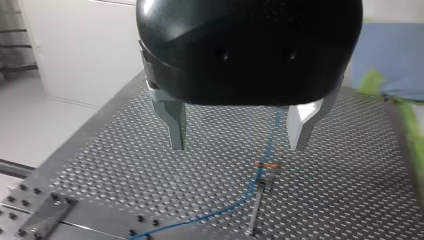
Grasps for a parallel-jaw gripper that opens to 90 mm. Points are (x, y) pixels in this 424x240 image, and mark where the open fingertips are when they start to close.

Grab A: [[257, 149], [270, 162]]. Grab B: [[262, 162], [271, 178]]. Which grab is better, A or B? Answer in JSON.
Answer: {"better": "B", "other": "misses"}

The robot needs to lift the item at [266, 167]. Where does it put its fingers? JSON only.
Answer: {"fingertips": [[258, 163], [273, 176]]}

